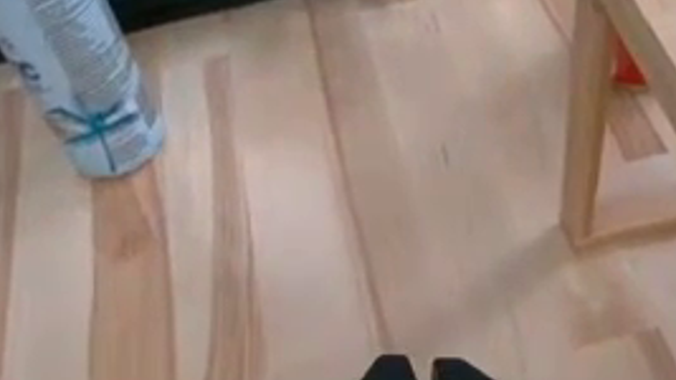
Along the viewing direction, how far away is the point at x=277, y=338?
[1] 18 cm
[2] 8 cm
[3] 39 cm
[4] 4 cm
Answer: 3
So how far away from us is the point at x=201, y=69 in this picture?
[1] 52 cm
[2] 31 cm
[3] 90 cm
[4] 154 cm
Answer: 1
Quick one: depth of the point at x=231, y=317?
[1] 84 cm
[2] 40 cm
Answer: 2
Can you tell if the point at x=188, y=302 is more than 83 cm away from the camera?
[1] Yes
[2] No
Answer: 2
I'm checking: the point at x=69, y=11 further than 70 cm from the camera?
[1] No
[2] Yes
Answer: 1
